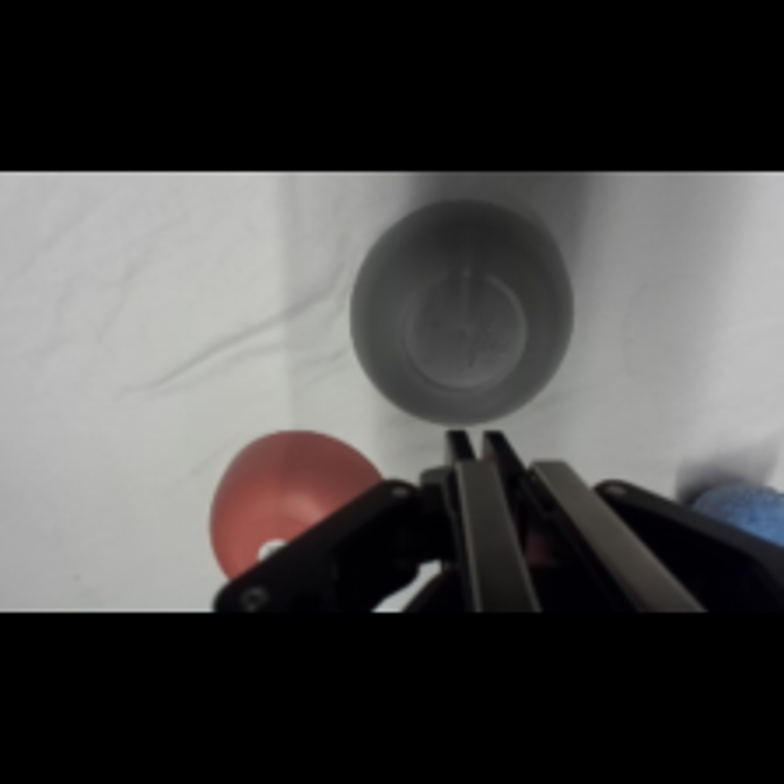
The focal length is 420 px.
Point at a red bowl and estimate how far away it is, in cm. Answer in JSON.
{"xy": [281, 484], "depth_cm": 35.3}
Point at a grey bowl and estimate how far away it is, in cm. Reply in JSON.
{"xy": [463, 313], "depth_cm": 28.3}
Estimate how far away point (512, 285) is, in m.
0.279
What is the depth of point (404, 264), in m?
0.284
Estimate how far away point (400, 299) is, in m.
0.286
